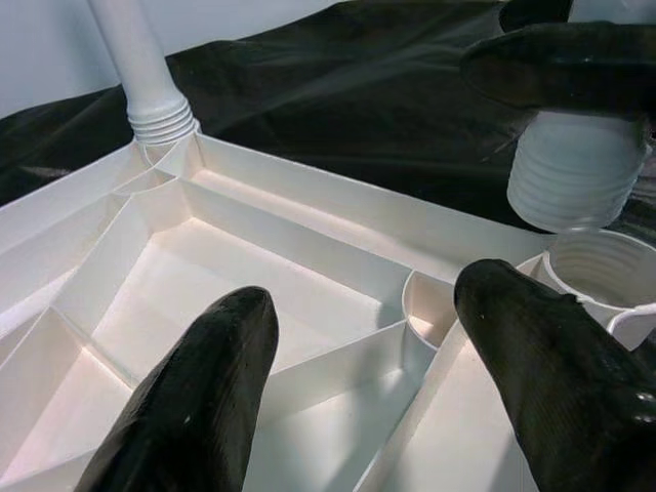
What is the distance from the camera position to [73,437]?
178 millimetres

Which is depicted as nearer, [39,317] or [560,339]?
[560,339]

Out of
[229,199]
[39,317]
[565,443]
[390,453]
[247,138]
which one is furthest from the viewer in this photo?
[247,138]

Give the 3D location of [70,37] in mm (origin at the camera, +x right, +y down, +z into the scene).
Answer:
(-278, -225, 434)

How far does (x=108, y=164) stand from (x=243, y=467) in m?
0.28

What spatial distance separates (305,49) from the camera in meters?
0.49

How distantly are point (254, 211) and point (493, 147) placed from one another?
19.1cm

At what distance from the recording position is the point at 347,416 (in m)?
0.17

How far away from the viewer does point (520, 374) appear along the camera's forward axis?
7.7cm

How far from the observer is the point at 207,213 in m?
0.28

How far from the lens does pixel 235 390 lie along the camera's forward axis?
71mm

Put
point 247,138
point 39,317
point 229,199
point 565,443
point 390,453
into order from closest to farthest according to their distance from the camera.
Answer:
point 565,443
point 390,453
point 39,317
point 229,199
point 247,138

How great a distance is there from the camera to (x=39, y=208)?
10.25 inches

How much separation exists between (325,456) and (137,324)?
0.411ft

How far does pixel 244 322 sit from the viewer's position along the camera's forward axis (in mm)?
80

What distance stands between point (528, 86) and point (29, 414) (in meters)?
0.24

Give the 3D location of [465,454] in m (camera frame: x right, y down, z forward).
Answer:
(0.052, 0.079, 0.160)

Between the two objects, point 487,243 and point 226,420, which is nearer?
point 226,420

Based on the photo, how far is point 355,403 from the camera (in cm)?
18.0

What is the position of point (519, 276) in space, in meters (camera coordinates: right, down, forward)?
(0.040, 0.006, 0.090)

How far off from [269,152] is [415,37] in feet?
0.86

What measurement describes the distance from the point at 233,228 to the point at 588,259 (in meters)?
0.20
